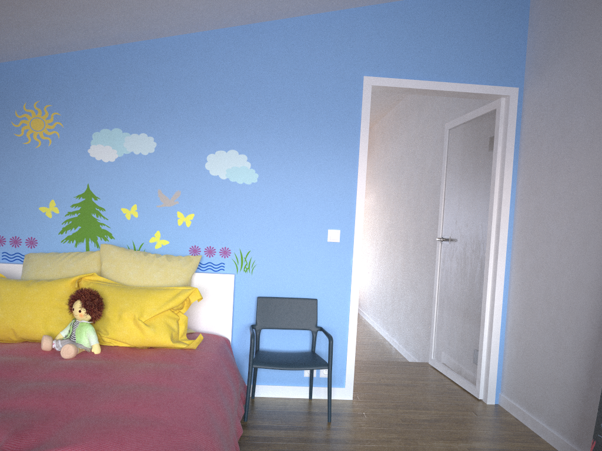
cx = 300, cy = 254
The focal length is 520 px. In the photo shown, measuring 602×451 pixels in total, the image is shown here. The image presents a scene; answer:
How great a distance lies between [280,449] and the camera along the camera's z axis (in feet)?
8.67

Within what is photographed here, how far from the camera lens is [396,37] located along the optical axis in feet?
11.0

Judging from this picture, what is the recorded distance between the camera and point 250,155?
335cm

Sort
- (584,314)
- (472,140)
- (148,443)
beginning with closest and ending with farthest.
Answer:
1. (148,443)
2. (584,314)
3. (472,140)

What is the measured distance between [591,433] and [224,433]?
1.80 meters

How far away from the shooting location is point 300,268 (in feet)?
11.2

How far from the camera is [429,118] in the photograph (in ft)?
18.0

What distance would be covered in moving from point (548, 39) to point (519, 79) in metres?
0.32

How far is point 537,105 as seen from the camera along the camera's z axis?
325 cm

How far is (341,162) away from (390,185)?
150 inches

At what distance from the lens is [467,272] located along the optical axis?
12.8ft

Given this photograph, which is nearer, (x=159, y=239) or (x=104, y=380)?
(x=104, y=380)

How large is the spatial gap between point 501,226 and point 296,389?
1.75m

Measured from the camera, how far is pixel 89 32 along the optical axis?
300cm

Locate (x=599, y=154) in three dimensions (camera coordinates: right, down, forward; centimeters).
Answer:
(150, -50, 261)

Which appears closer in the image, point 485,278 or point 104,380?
point 104,380

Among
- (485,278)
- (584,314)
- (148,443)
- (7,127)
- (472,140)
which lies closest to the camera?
(148,443)

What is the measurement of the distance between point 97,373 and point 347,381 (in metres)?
1.76

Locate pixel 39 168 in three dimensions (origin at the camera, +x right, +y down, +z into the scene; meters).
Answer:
(-1.64, -0.54, 3.27)

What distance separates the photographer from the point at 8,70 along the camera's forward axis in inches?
127

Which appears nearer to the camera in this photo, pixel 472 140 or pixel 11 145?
pixel 11 145

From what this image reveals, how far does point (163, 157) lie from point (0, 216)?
1083mm

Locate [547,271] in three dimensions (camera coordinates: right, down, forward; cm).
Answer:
(144, 10, 303)
